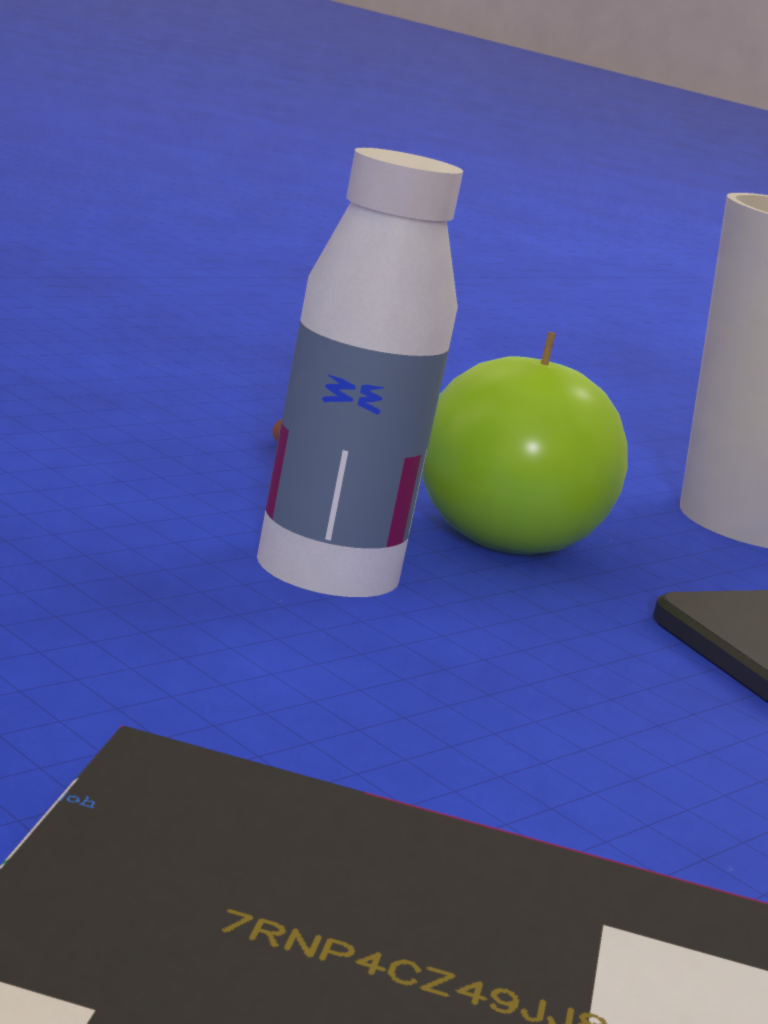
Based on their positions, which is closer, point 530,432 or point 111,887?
point 111,887

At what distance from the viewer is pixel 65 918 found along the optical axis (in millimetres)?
262

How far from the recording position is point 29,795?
0.35 meters

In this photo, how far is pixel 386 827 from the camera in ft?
1.01

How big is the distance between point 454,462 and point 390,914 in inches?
10.08

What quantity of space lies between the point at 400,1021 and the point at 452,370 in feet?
1.75

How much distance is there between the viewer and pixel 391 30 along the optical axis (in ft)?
10.88

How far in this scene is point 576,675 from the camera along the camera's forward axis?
0.46 m

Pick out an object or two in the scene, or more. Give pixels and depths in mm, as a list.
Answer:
- bottle [365,381]: 463 mm

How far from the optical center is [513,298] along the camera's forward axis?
95.7cm

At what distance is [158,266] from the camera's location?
853mm

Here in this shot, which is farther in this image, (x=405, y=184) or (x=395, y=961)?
(x=405, y=184)

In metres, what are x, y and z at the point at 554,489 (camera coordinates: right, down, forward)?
(0.051, -0.007, 0.516)

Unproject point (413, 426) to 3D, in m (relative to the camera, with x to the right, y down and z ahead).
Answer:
(0.008, -0.024, 0.474)

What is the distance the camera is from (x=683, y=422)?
76.0 centimetres

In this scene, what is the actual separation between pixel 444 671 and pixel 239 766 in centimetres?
13.7

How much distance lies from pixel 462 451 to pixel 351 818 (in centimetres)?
22.6

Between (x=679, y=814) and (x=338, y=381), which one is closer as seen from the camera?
(x=679, y=814)
